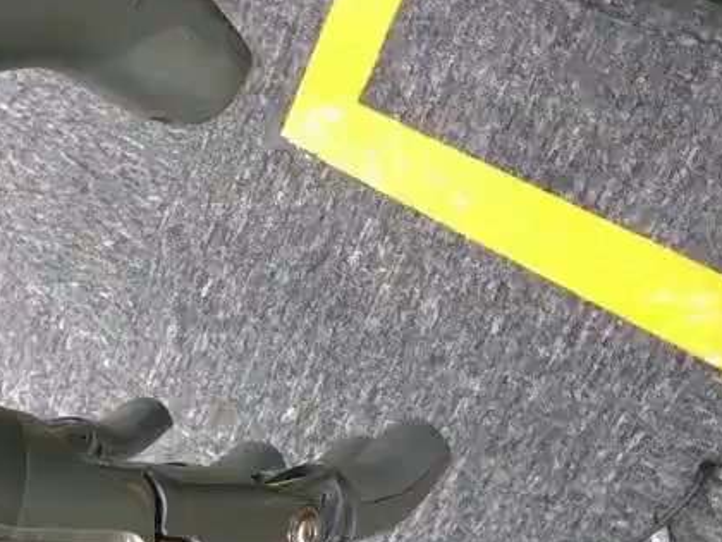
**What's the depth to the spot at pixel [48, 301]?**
Close to 86.8 centimetres.

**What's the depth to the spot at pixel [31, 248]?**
Close to 86.6 centimetres.

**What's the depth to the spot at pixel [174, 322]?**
Close to 79.7 centimetres.

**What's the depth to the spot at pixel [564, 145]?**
Close to 62.4 centimetres.

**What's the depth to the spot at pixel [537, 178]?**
Close to 63.6 centimetres.

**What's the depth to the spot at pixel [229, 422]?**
Close to 78.7 centimetres.

